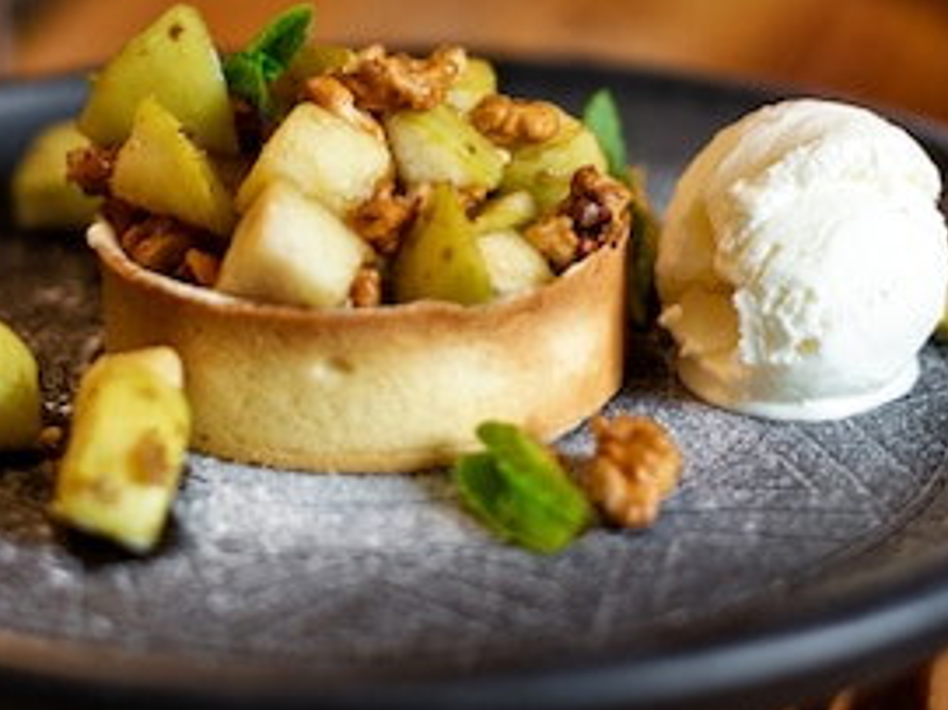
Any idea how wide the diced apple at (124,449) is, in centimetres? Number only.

1.7

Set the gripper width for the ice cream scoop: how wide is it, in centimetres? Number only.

4.7

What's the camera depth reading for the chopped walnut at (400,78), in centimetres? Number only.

71.7

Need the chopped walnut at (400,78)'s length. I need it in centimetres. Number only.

2.5

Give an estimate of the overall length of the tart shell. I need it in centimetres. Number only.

7.8

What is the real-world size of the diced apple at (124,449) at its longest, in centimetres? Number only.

3.0

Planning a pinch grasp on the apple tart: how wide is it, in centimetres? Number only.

9.1

